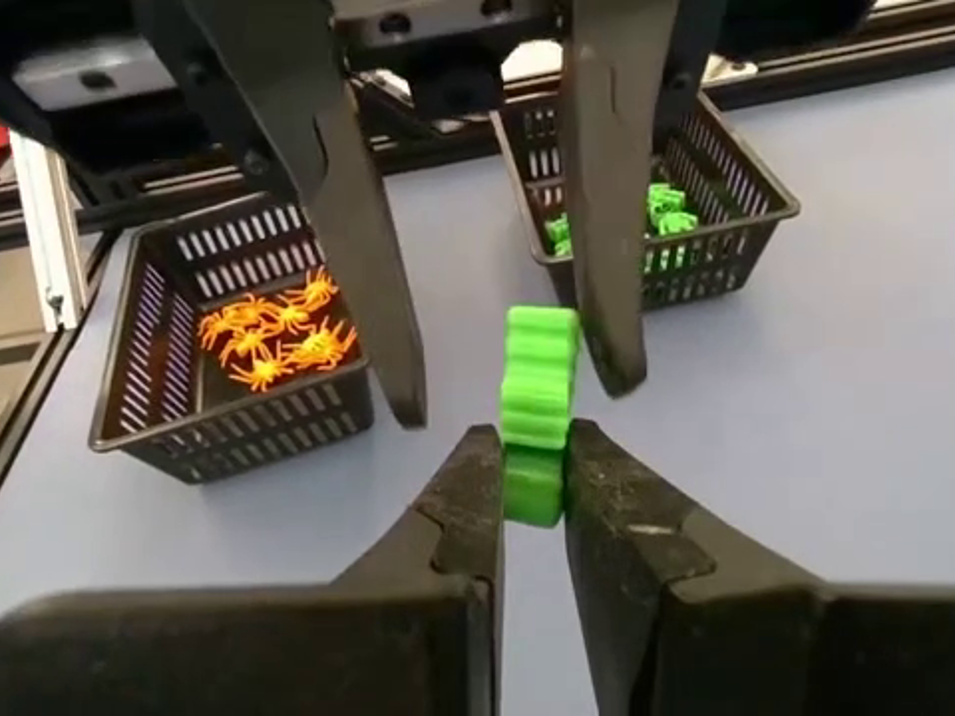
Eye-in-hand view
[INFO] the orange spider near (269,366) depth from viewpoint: 322 millimeters
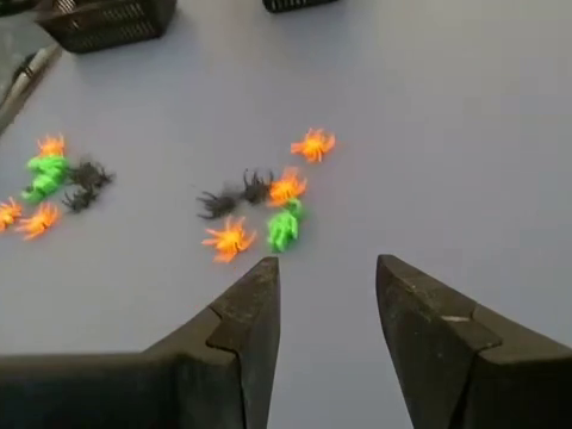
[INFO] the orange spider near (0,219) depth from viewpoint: 312 millimeters
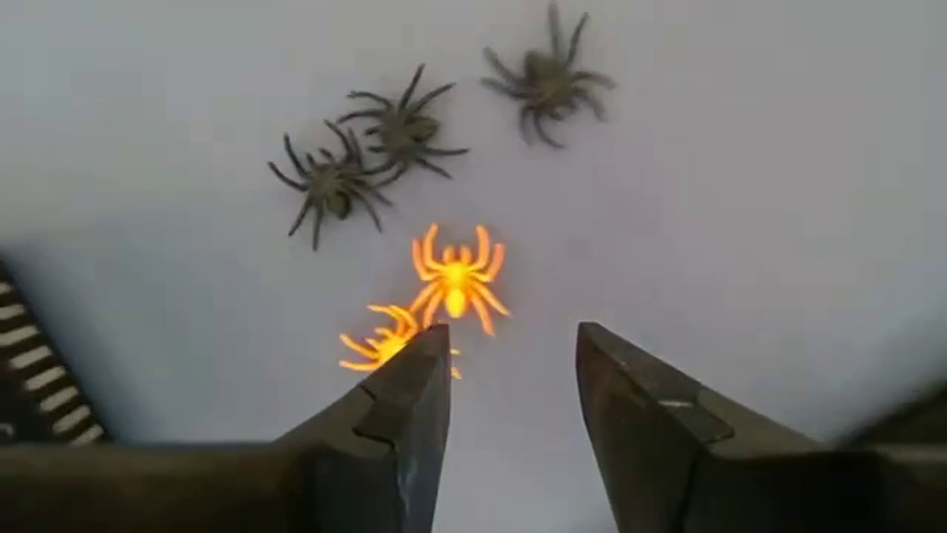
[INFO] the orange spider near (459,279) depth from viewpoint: 137 millimeters
